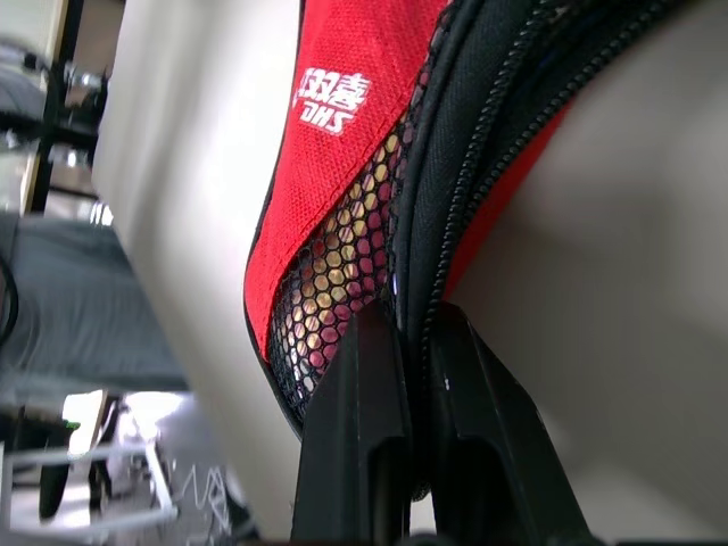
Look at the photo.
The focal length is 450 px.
Determine whether point (358,187) or point (493,104) is closer to the camera.
Answer: point (493,104)
At what distance from the camera does point (676,171) appear?
Answer: about 8.1 centimeters
I need to know which is nearer the camera, point (646,105) or point (207,151).
Answer: point (646,105)
is point (429,340) further away than 5 centimeters from cam
(Y/N)
Answer: Y
Distance of point (493,104) relative to point (207,151)?
Answer: about 24.2 centimeters
Point (378,145) is how far from the camera?
Answer: about 10.5 centimeters
